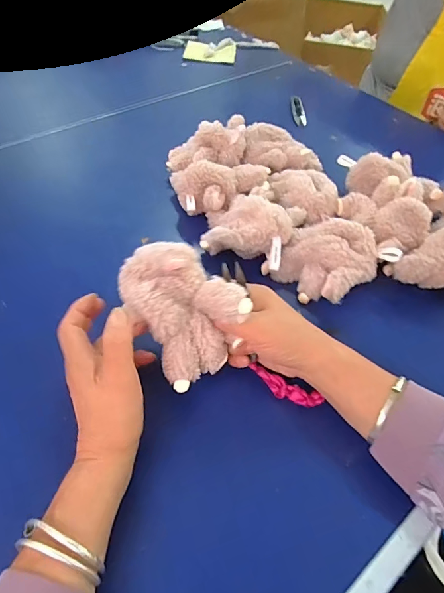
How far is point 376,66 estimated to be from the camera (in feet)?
3.063

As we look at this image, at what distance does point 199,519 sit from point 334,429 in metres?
0.148

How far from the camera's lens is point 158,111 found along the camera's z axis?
2.795 ft

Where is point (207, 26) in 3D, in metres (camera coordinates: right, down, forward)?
(-0.038, -0.719, 1.003)

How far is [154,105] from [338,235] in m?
0.611

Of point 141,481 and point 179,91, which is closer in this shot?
point 141,481

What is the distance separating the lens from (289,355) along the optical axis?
33.9 centimetres

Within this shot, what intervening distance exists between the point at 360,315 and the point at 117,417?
0.310 metres

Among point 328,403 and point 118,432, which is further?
point 328,403

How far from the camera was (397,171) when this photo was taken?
0.521 m

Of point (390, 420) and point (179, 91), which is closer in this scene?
point (390, 420)

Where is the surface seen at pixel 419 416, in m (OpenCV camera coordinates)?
(0.164, 0.099, 0.312)

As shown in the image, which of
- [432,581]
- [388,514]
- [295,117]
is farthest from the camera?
[295,117]

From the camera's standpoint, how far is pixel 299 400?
371 millimetres

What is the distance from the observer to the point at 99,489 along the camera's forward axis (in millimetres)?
271

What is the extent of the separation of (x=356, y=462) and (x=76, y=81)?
3.013 feet

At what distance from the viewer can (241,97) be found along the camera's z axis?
0.851 m

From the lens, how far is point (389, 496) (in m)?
0.324

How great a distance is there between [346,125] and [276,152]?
1.152ft

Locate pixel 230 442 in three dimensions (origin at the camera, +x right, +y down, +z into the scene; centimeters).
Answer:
(0.8, 14.6, 37.5)

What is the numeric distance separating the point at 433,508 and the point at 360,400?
96 mm

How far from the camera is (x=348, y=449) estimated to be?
0.347 metres

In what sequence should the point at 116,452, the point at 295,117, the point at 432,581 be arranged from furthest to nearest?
the point at 295,117 > the point at 432,581 > the point at 116,452
